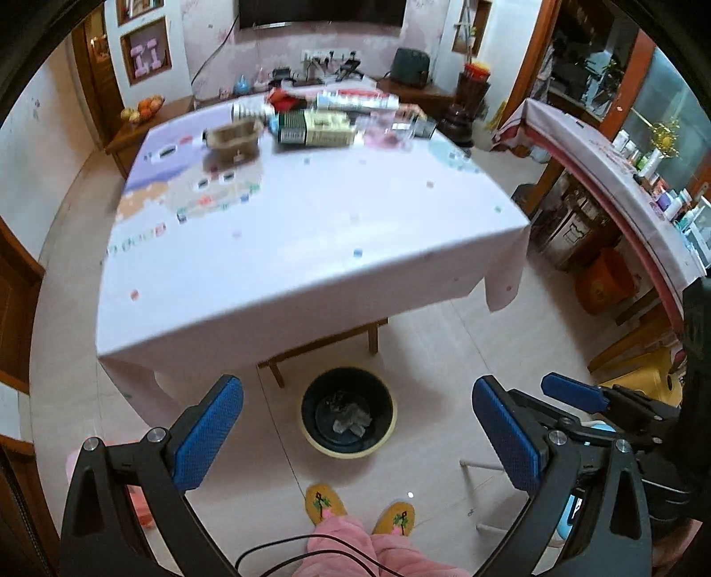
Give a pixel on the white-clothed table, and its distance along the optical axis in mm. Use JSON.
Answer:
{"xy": [310, 248], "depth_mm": 312}

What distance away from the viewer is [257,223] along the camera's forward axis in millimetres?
327

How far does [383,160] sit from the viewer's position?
0.417 meters

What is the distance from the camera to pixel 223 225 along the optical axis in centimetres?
32.2

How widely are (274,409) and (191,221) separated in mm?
679

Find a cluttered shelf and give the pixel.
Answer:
[622, 177]

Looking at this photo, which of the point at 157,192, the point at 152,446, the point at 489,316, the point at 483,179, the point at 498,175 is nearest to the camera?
the point at 152,446

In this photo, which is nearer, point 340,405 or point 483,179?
point 483,179

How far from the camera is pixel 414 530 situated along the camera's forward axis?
2.105ft

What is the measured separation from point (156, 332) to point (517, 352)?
116.7 centimetres

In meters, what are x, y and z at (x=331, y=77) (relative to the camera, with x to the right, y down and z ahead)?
(-0.144, -1.416, 1.317)

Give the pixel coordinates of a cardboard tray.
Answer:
[234, 139]

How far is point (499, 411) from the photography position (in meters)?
0.085

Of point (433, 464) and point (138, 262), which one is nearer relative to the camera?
point (138, 262)

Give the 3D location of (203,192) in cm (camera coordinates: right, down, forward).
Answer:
(-23.1, -16.5, 35.3)

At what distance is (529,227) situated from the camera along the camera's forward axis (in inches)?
15.20

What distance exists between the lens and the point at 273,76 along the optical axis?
1.191 meters

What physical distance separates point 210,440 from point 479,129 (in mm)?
2392

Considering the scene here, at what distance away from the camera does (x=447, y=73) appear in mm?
1524

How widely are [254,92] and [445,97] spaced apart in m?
1.316
